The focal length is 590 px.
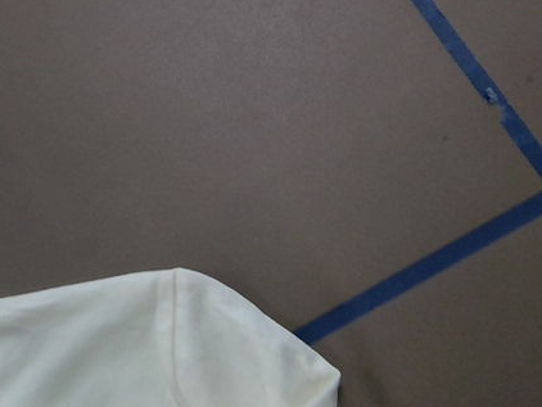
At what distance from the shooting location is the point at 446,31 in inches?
13.05

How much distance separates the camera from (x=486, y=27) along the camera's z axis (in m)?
0.33

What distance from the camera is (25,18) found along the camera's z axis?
0.35m

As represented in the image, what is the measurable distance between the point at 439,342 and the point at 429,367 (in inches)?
0.52

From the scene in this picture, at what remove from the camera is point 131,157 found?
1.083ft

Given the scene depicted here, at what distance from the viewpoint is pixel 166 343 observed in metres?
0.30

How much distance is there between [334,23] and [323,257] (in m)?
0.13

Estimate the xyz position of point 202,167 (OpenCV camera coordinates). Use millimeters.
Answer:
(-38, -20, 326)

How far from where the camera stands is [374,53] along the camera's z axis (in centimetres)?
33.2

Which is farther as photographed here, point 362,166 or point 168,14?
point 168,14

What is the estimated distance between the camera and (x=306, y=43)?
1.103ft

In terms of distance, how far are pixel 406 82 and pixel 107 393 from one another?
0.23 meters

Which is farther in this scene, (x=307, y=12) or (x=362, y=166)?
(x=307, y=12)

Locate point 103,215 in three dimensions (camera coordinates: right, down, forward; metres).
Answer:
(-0.093, 0.007, 0.325)

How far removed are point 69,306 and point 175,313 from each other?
5.8 centimetres

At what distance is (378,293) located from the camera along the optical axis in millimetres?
306

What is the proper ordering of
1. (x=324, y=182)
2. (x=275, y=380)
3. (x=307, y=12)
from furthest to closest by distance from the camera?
(x=307, y=12) → (x=324, y=182) → (x=275, y=380)

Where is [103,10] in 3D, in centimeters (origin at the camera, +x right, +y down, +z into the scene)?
(-10.2, -11.7, 35.0)

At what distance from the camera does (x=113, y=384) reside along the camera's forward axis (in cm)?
30.2

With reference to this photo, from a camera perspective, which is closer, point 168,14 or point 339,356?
point 339,356

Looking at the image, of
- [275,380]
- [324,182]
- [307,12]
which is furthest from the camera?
[307,12]

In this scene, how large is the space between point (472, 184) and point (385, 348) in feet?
0.31

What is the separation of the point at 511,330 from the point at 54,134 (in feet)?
0.86
